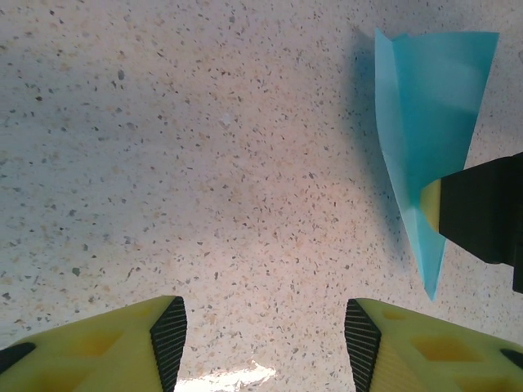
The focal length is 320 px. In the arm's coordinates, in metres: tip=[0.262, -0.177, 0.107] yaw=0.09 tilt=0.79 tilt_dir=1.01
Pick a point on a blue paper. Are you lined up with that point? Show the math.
Blue paper: pixel (431, 75)
Going straight down, the gripper lands at: (175, 276)
Gap right in the picture ≈ 0.178 m
Gap up in the picture ≈ 0.145 m
Picture right, in the arm's axes = (cos(yaw), sin(yaw)) = (cos(0.09), sin(0.09)) = (0.996, 0.090)
Picture up, in the arm's axes = (-sin(yaw), cos(yaw)) = (-0.090, 0.996)
Move = gap right × picture right + gap up × picture up = 0.178 × (0.996, 0.090) + 0.145 × (-0.090, 0.996) = (0.164, 0.160) m
Target = tip + move = (0.262, -0.177) + (0.164, 0.160) = (0.426, -0.017) m
Length of the move = √(0.164² + 0.160²) = 0.229 m
Lined up (within 0.02 m)? 0.229 ≥ 0.02, so no
